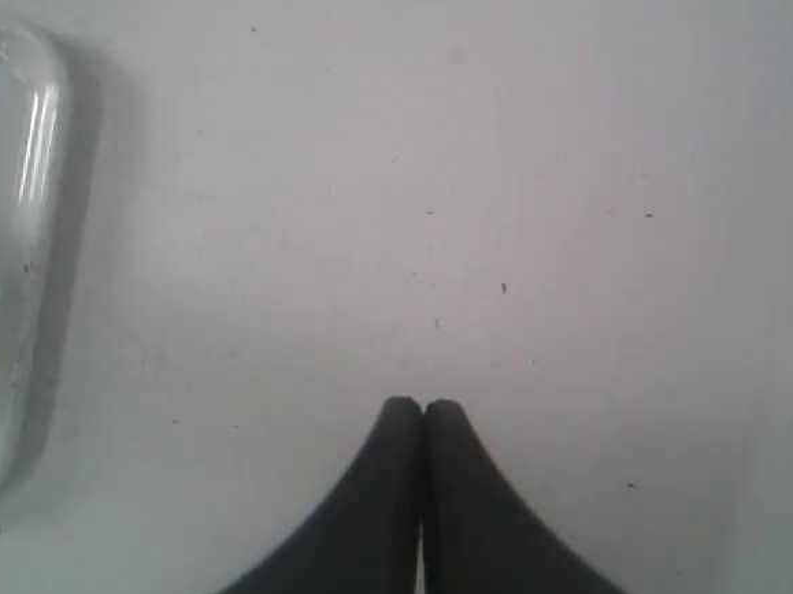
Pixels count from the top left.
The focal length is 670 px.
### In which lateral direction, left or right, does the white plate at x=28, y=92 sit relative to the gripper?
left

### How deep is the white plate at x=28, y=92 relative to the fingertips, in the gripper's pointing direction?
It's 18.5 cm.

